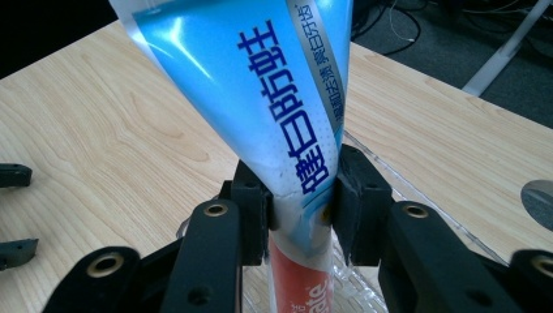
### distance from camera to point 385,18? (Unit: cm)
around 151.6 cm

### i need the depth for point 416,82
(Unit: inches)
around 12.4 in

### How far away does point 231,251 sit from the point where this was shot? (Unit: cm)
around 5.8 cm

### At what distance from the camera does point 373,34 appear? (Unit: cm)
around 144.5 cm

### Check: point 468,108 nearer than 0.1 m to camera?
no

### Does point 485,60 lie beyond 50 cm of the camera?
yes

